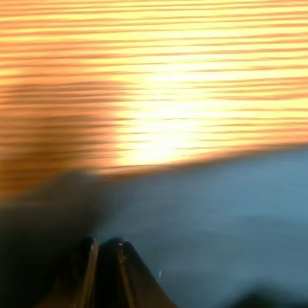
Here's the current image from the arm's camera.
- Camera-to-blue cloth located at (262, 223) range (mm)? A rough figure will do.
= 141
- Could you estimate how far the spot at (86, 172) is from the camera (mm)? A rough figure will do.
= 123
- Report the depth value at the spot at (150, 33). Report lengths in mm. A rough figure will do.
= 130
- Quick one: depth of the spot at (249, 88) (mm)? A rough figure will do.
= 140
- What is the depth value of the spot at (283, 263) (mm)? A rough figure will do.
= 143
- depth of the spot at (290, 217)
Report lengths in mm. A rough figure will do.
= 144
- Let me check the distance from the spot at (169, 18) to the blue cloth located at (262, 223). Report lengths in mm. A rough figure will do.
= 106
